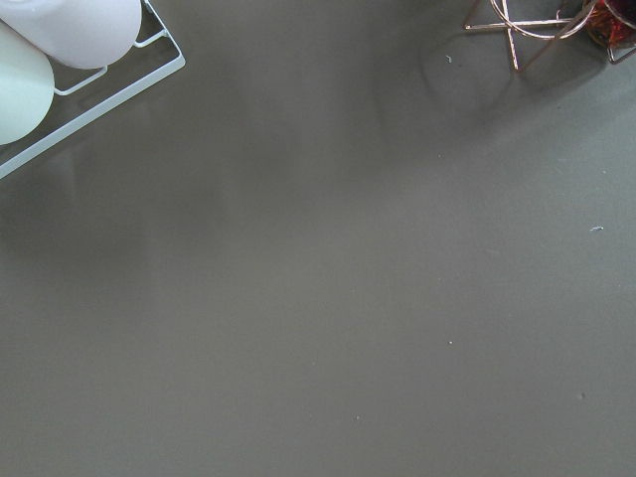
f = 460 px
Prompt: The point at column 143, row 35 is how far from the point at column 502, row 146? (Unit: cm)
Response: I get 31.9 cm.

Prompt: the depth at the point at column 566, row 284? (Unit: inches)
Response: Roughly 15.2 in.

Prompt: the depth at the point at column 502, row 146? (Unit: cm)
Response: The depth is 39.7 cm.

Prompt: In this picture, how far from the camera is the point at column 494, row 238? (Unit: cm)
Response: Maybe 38.8 cm.

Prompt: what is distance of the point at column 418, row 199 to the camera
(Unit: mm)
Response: Looks like 389 mm.

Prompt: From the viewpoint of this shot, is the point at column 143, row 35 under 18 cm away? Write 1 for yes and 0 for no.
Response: 0

